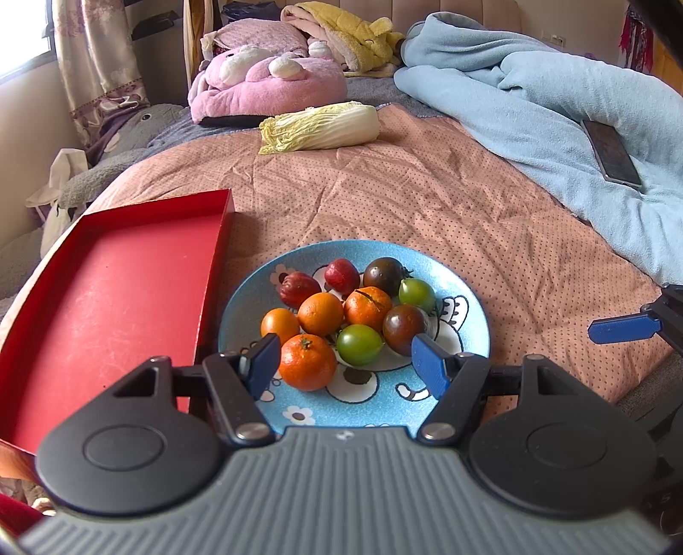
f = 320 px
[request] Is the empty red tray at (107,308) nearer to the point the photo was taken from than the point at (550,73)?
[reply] Yes.
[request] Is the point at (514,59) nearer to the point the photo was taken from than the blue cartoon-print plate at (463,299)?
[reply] No.
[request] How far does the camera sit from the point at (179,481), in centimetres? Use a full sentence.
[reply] The camera is separated from the point at (179,481) by 4.1 centimetres.
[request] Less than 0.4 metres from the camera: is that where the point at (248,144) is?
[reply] No.
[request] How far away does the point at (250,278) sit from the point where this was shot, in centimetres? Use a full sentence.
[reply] Looking through the camera, the point at (250,278) is about 26.3 centimetres away.
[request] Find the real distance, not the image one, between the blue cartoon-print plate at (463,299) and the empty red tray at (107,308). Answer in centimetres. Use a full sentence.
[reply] As the crow flies, the blue cartoon-print plate at (463,299) to the empty red tray at (107,308) is 33.8 centimetres.
